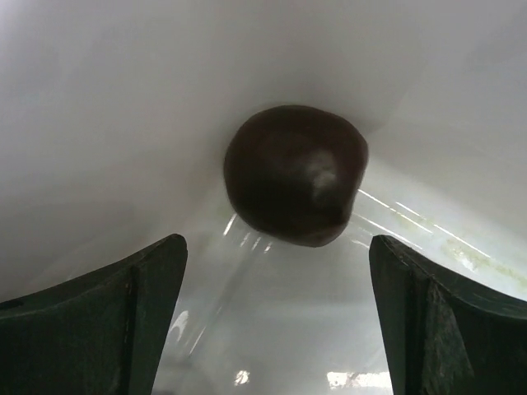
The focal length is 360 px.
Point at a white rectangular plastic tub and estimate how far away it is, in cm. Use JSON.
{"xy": [105, 90], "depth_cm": 18.9}
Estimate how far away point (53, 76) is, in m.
0.189
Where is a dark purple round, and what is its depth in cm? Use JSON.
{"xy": [297, 154], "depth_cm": 13.9}
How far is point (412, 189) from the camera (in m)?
0.191
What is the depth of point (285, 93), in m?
0.190
